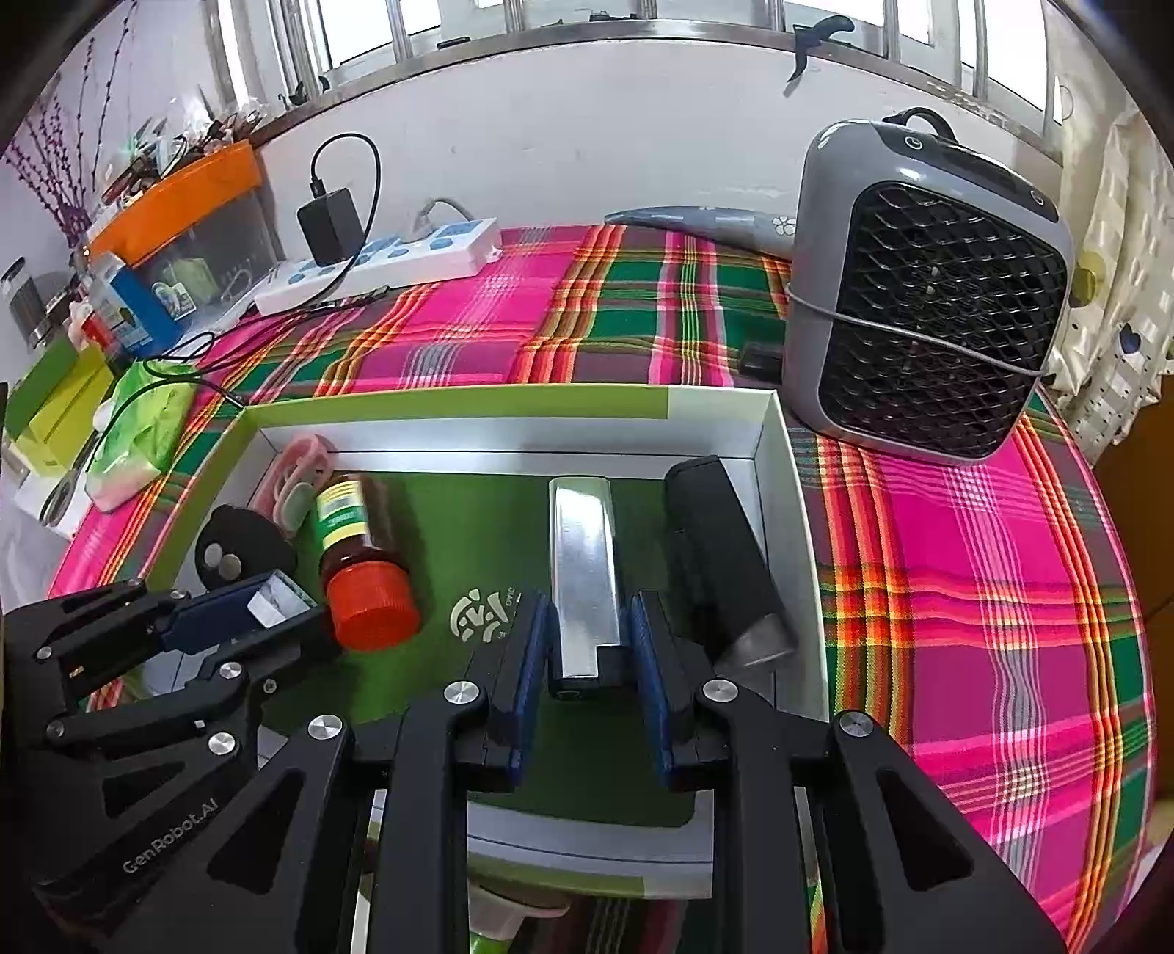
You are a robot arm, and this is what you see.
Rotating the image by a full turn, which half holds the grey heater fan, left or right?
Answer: right
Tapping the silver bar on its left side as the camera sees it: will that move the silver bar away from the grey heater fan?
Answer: no
